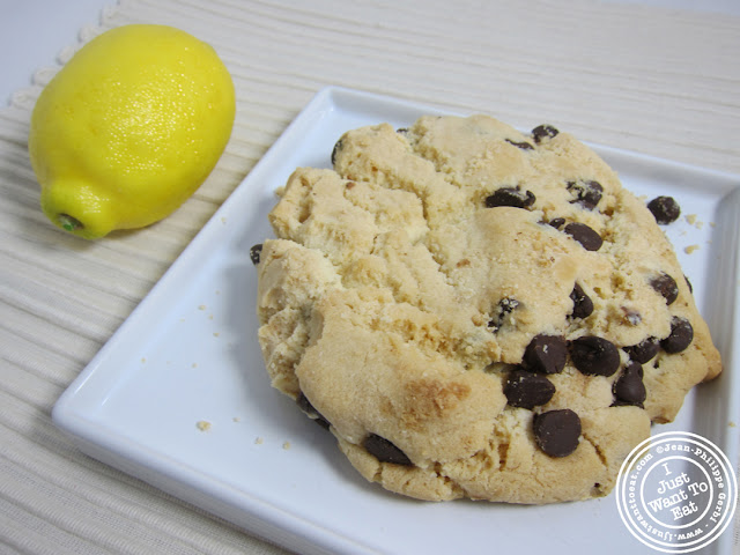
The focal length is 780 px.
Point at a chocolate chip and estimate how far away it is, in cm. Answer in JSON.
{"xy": [594, 355], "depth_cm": 20.1}
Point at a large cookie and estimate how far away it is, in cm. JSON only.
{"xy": [475, 310], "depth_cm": 20.5}
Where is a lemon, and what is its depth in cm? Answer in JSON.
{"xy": [128, 128], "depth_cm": 23.9}
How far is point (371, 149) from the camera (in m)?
0.248
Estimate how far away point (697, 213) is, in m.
0.263
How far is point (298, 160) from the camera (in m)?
0.285
